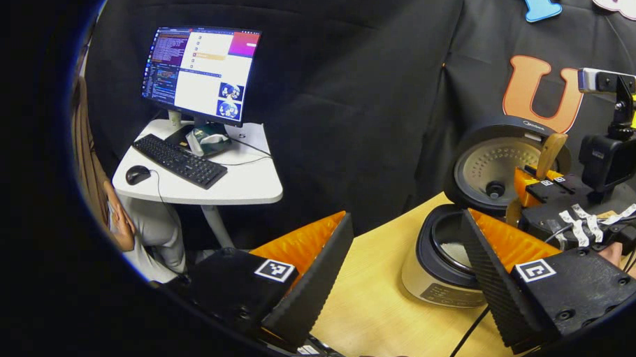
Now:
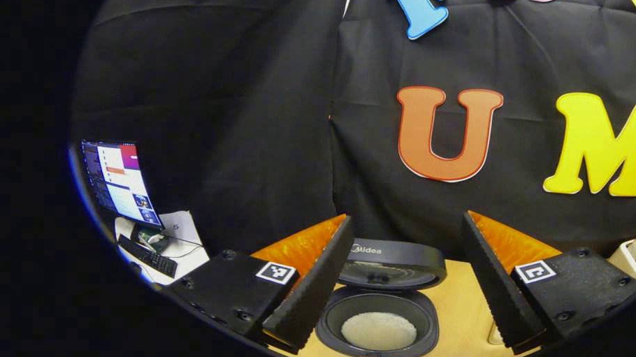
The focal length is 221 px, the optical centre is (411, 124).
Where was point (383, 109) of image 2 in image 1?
[494, 67]
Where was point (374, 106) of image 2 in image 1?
[487, 64]
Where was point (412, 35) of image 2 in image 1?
[529, 18]
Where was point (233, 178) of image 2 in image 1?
[336, 95]
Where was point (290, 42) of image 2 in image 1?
out of view
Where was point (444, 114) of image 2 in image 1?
[547, 82]
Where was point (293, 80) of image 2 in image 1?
[422, 27]
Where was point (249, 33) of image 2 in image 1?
out of view
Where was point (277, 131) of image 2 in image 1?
[396, 64]
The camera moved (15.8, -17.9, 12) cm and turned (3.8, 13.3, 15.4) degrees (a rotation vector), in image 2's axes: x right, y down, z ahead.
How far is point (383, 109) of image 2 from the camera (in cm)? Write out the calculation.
Match in image 1: (494, 67)
Lens distortion: too large to triangulate
Estimated depth ≈ 70.5 cm
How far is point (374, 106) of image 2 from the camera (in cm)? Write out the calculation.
Match in image 1: (487, 64)
Lens distortion: too large to triangulate
Estimated depth ≈ 71.4 cm
